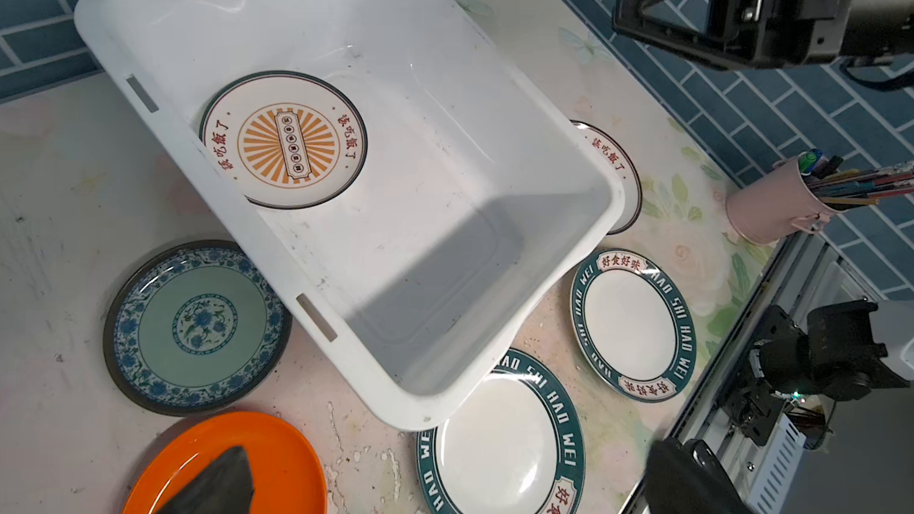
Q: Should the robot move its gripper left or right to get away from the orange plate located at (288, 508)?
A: right
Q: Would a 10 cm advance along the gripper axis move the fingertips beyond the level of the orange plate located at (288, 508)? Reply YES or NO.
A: NO
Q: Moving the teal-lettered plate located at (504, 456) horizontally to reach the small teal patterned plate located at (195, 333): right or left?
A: left
